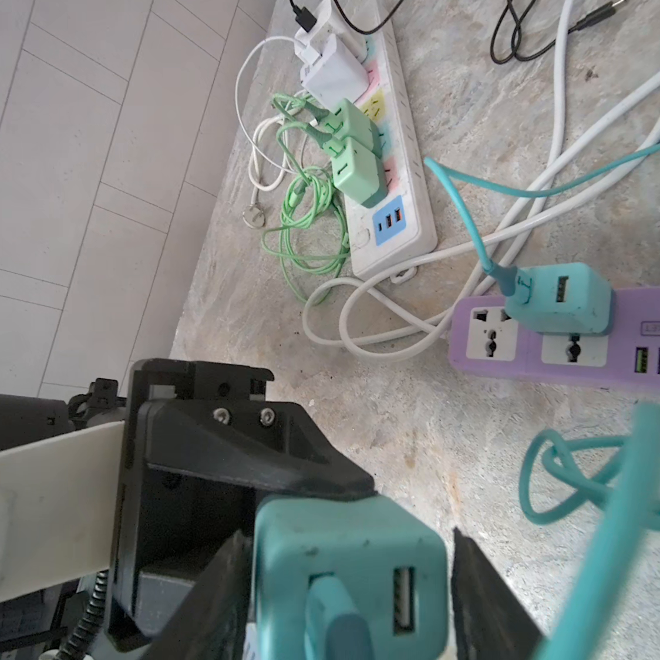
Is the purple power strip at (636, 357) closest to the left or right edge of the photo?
right

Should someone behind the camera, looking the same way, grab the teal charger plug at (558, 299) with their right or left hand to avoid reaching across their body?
right

